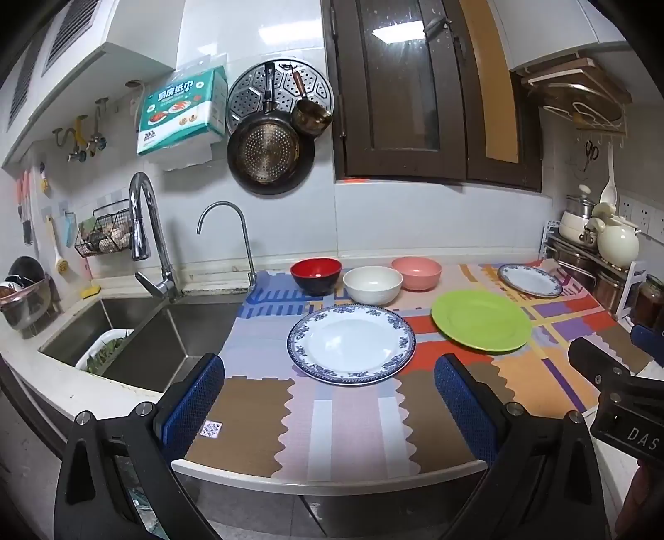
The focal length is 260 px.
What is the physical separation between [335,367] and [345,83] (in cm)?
71.0

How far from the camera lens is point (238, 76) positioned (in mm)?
488

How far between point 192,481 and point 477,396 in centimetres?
35.0

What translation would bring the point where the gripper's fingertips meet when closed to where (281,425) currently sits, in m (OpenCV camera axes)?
(-0.060, 0.148, 0.155)

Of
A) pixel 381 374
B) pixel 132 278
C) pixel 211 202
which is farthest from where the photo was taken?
pixel 132 278

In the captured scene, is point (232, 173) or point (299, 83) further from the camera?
point (232, 173)

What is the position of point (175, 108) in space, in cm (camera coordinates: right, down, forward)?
(-37.4, -42.3, 42.9)

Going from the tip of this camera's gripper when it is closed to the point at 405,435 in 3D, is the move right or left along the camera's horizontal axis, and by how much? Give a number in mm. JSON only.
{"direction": "right", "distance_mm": 92}

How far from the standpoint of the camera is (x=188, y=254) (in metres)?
0.71

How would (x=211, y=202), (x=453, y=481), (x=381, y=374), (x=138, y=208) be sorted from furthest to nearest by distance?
(x=211, y=202), (x=138, y=208), (x=381, y=374), (x=453, y=481)

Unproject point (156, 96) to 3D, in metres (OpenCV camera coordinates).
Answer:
(-0.458, -0.491, 0.420)

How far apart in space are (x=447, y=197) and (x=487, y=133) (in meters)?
0.29

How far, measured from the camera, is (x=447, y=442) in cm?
23.8

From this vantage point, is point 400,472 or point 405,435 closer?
point 400,472

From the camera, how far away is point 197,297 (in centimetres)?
66.3

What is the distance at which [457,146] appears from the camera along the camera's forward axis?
533mm

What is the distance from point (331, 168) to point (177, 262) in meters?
0.56

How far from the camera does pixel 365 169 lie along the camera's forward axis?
2.146 feet

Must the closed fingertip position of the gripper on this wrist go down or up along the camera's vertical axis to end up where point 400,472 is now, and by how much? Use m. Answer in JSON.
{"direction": "down", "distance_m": 0.172}

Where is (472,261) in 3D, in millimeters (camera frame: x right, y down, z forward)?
(440, -63, 690)

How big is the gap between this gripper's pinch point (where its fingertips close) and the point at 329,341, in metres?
0.32

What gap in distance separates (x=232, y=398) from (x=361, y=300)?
1.027 ft

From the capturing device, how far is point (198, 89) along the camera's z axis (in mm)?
419

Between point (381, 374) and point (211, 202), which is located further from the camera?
point (211, 202)

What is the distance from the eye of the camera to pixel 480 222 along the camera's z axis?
0.66m

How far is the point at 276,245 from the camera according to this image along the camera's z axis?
2.299 ft

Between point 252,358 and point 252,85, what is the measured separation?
2.149ft
